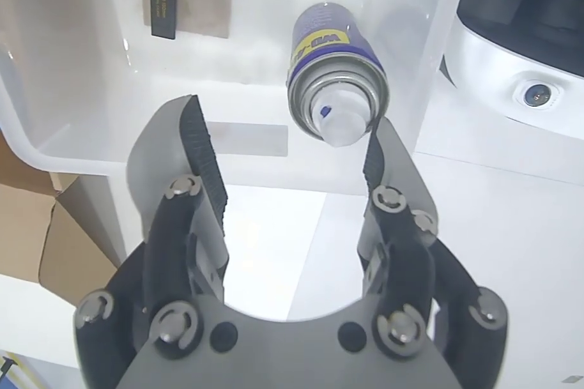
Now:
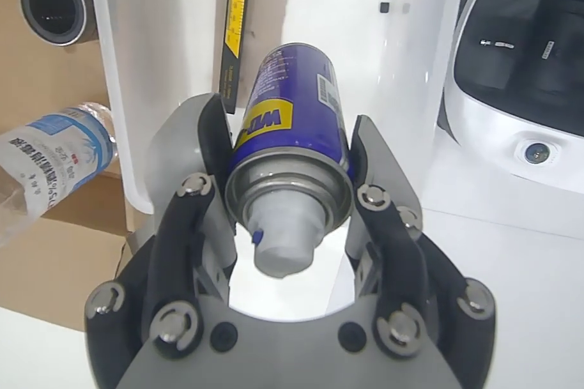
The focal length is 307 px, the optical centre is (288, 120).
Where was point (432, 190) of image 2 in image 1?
[421, 132]
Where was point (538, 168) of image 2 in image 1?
[537, 112]
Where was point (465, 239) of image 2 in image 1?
[450, 181]
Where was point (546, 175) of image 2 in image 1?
[544, 119]
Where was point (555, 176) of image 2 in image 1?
[553, 120]
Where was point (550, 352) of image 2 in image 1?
[523, 285]
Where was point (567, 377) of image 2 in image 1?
[537, 308]
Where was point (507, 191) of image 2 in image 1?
[497, 134]
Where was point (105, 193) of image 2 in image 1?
hidden
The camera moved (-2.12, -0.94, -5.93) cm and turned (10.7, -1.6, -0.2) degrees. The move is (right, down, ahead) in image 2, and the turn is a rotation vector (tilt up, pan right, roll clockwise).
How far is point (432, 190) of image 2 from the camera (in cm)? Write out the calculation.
In image 1: (421, 132)
Lens distortion: small
Corrected for the turn = (421, 132) rotated by (-10.7, 1.6, 0.2) degrees = (435, 192)
Disparity in x = 435 − 432 = 3 px, too small to triangulate
Depth ≈ 103.6 cm
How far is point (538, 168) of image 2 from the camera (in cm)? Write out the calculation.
In image 1: (537, 112)
Lens distortion: too large to triangulate
Depth ≈ 65.5 cm
